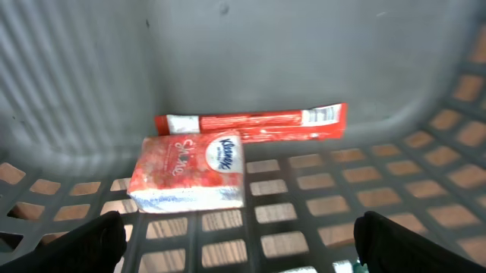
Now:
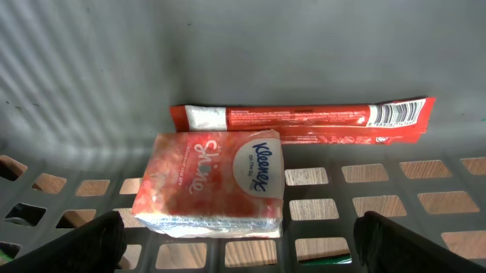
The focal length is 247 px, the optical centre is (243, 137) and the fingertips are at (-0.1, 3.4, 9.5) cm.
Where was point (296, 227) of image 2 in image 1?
[256, 200]
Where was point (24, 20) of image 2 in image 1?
[44, 52]
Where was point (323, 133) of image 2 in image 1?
[272, 132]
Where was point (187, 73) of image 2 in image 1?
[168, 90]
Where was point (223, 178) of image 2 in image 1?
[198, 163]
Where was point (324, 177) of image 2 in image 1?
[276, 165]
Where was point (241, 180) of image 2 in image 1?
[212, 163]
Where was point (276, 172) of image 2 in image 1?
[238, 156]
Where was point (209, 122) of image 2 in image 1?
[186, 127]
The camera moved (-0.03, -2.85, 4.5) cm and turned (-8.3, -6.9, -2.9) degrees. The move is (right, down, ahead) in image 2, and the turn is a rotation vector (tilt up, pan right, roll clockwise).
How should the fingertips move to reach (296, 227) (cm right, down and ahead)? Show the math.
In image 1: (256, 200)
Lens distortion: small
Without the rotation = (256, 200) rotated by (8.3, 6.9, 2.9) degrees = (283, 165)
Disparity in y = 165 − 227 = -62 px
Pixels from centre = 165 − 137 = 28 px
Depth = (focal length × move down − pixels from centre × move ahead) ÷ disparity = (247 × (-2.85) − 28 × 4.5) ÷ (-62) = (-703.95 − 126) ÷ (-62) = -829.95 ÷ (-62) = 13.4 cm
Right of the camera = (x − centre x) × depth ÷ focal length = (296 − 243) × 13.4 ÷ 247 = 2.9 cm
Down from the camera = (y − centre y) × depth ÷ focal length = (227 − 137) × 13.4 ÷ 247 = 4.9 cm
Offset = (right, down, depth) − fingertips = (2.9, 4.9, 13.4) − (-0.1, 3.4, 9.5) = (3.0, 1.5, 3.9) cm
Between the fingers? no
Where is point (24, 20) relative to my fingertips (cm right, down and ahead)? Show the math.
In image 1: (44, 52)
Lens distortion: small
Without the rotation = (44, 52) rotated by (8.3, 6.9, 2.9) degrees = (84, 10)
Disparity in x = 84 − 24 = 60 px
Pixels from centre = 84 − 243 = -159 px
Depth = (focal length × move right − pixels from centre × move ahead) ÷ disparity = (247 × (-0.03) − (-159) × 4.5) ÷ 60 = (-7.41 − (-715.5)) ÷ 60 = 708.09 ÷ 60 = 11.8 cm
Right of the camera = (x − centre x) × depth ÷ focal length = (24 − 243) × 11.8 ÷ 247 = -10.5 cm
Down from the camera = (y − centre y) × depth ÷ focal length = (20 − 137) × 11.8 ÷ 247 = -5.6 cm
Offset = (right, down, depth) − fingertips = (-10.5, -5.6, 11.8) − (-0.1, 3.4, 9.5) = (-10.4, -9.0, 2.3) cm
Between the fingers? no
